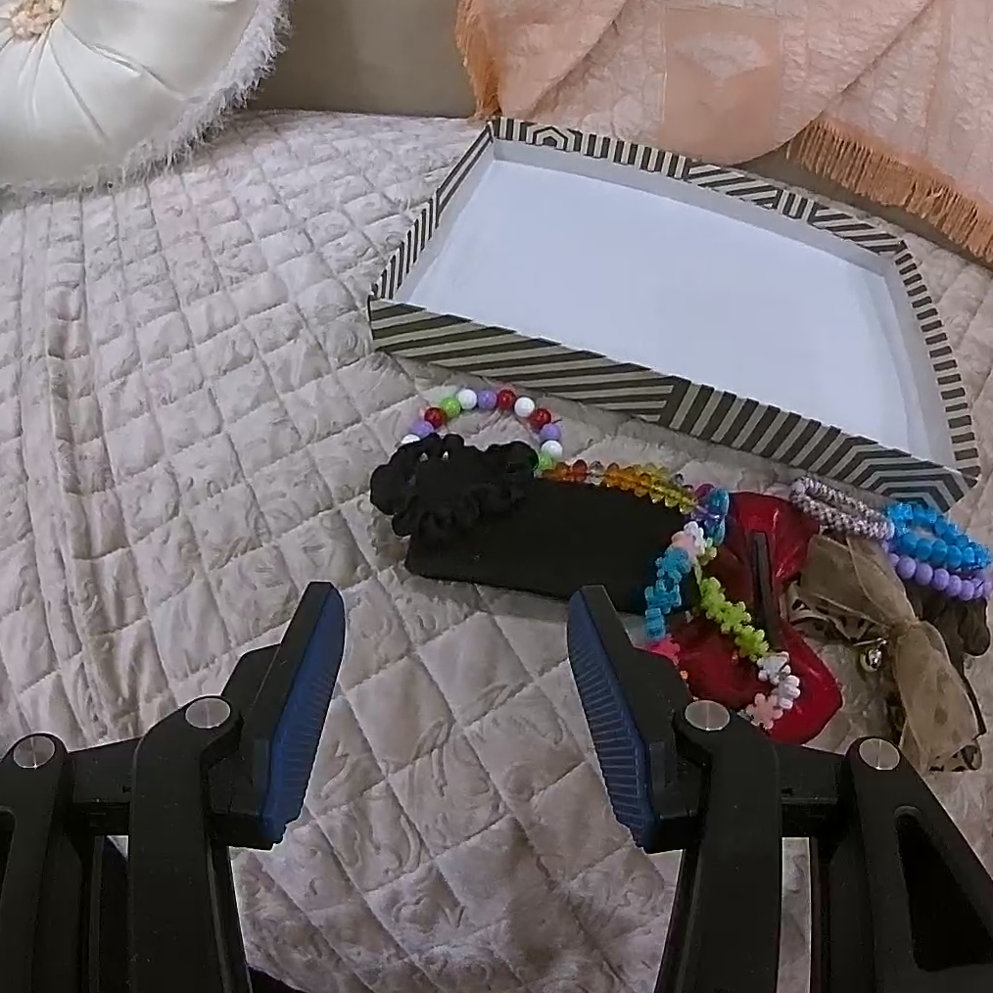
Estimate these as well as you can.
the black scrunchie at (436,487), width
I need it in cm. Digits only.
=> 6.2
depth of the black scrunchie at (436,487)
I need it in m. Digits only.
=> 0.226
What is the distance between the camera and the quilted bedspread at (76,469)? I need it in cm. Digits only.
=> 25.7
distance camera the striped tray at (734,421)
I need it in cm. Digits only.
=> 25.7
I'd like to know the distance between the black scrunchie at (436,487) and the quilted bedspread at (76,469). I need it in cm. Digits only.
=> 18.2
